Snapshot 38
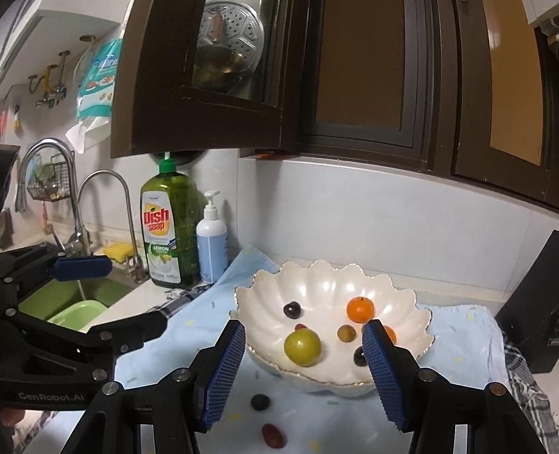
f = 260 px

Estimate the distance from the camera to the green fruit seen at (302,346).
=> About 284 millimeters.
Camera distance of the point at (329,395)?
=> About 253 millimeters.
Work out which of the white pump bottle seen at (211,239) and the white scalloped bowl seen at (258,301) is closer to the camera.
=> The white scalloped bowl.
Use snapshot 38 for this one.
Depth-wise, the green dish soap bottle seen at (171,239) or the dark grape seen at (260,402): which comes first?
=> The dark grape.
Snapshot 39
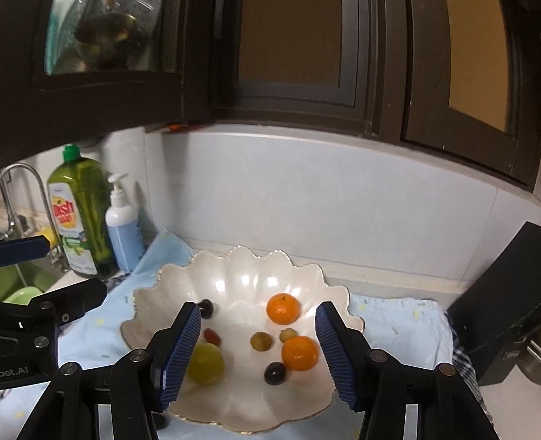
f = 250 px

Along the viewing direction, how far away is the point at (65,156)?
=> About 308 millimeters.
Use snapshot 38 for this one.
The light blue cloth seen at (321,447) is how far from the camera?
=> About 185 millimeters.
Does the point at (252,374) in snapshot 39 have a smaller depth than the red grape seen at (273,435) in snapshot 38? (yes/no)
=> No.
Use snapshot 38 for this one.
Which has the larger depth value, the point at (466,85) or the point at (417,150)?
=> The point at (417,150).
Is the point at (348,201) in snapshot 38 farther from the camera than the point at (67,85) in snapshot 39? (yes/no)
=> Yes.
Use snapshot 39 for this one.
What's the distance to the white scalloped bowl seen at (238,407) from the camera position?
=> About 211 millimeters.
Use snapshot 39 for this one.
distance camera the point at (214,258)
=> About 381 millimeters.
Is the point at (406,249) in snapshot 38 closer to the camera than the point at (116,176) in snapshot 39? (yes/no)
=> No.
